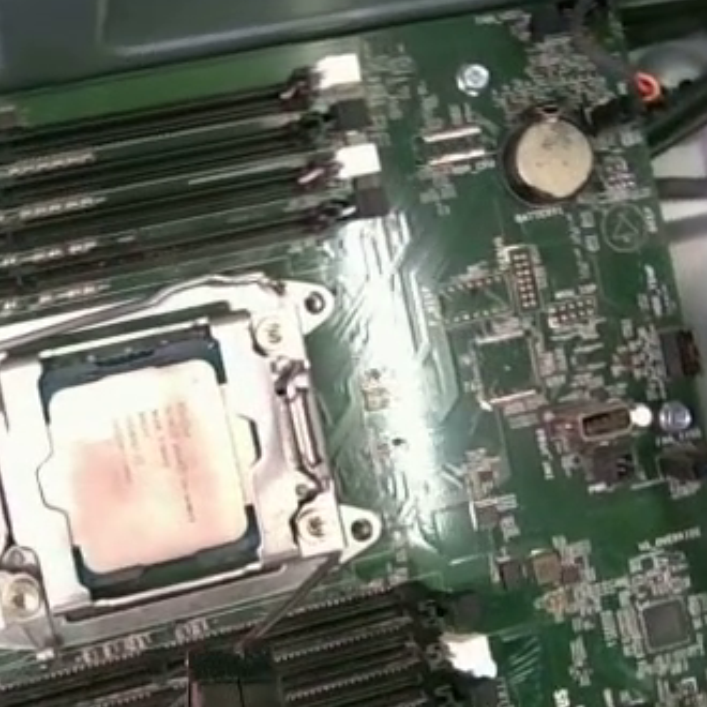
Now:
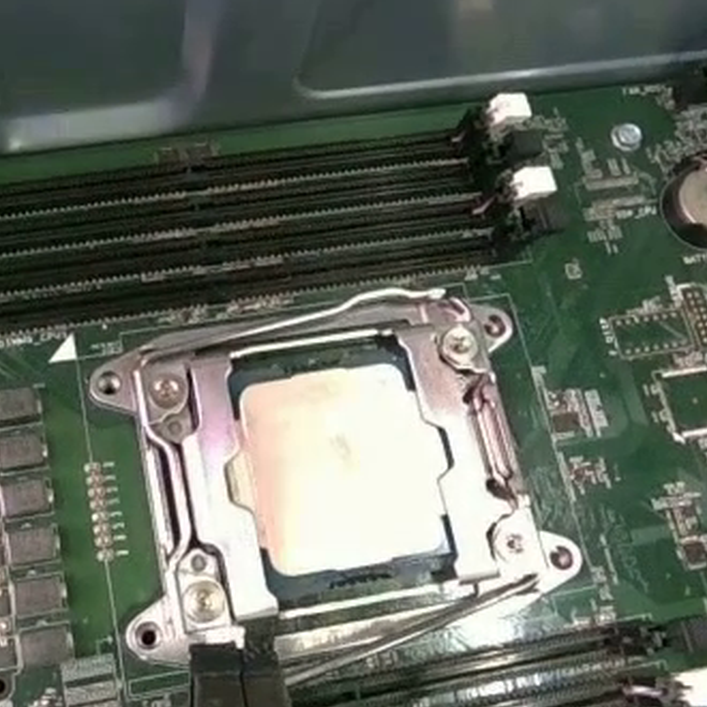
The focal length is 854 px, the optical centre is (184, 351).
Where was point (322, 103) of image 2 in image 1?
[137, 57]
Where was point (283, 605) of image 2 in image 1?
[96, 595]
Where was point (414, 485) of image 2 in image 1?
[222, 478]
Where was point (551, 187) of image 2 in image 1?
[373, 166]
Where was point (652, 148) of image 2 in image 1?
[498, 90]
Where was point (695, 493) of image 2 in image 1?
[494, 458]
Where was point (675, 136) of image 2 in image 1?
[526, 73]
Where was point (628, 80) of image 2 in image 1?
[484, 7]
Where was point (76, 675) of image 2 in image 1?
out of view
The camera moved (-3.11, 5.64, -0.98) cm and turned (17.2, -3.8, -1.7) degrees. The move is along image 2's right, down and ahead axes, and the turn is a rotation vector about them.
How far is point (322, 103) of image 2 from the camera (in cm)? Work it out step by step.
Match in image 1: (137, 57)
Lens distortion: small
Corrected for the turn = (137, 57) rotated by (-17.2, 3.8, 1.7) degrees = (200, 324)
Shift in y = 324 − 103 = 221 px
Pixels from centre = 324 − 351 = -27 px
Depth = (focal length × move down − pixels from centre × move ahead) ÷ shift = (854 × 5.64 − (-27) × (-0.98)) ÷ 221 = (4816.56 − 26.46) ÷ 221 = 4790.1 ÷ 221 = 21.7 cm
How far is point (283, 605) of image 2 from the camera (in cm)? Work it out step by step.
Match in image 1: (96, 595)
Lens distortion: small
Corrected for the turn = (96, 595) rotated by (-17.2, 3.8, 1.7) degrees = (132, 904)
Shift in y = 904 − 605 = 299 px
Pixels from centre = 904 − 351 = 553 px
Depth = (focal length × move down − pixels from centre × move ahead) ÷ shift = (854 × 5.64 − 553 × (-0.98)) ÷ 299 = (4816.56 − (-541.94)) ÷ 299 = 5358.5 ÷ 299 = 17.9 cm
